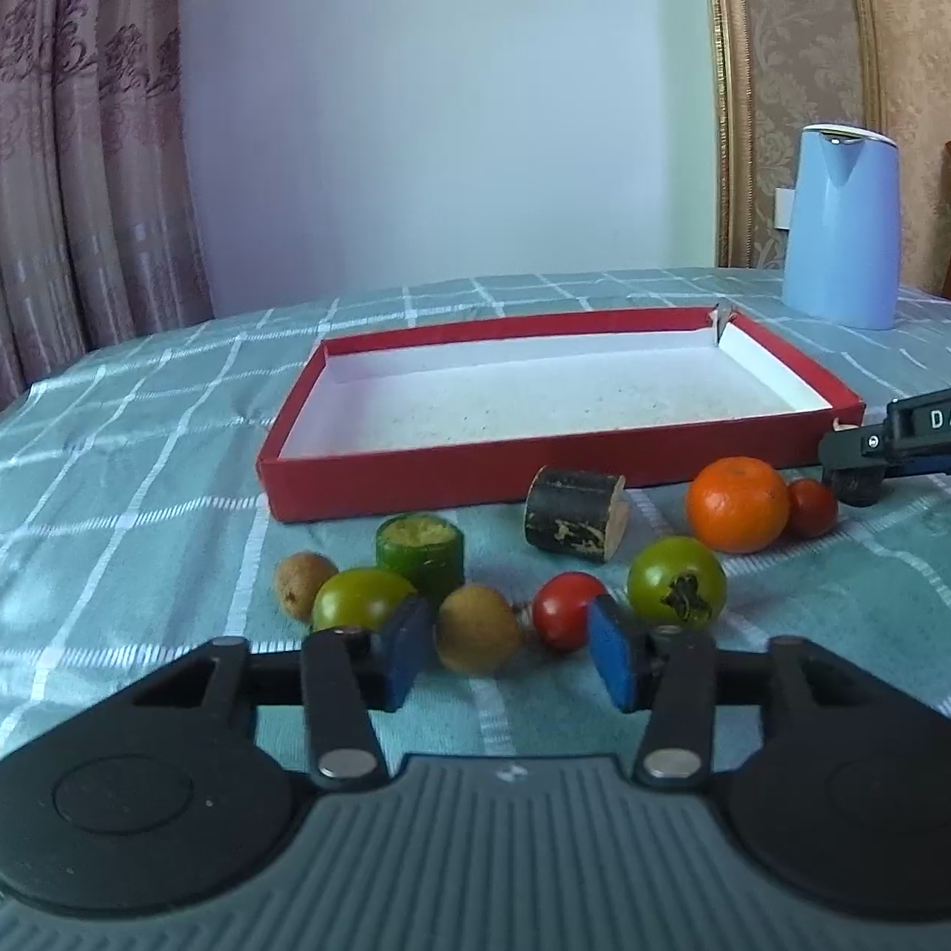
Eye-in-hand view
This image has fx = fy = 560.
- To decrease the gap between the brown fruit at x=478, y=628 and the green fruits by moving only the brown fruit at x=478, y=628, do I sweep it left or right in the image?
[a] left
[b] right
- [b]
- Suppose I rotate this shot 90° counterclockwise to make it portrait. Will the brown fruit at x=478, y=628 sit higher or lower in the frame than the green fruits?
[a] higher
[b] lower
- [b]
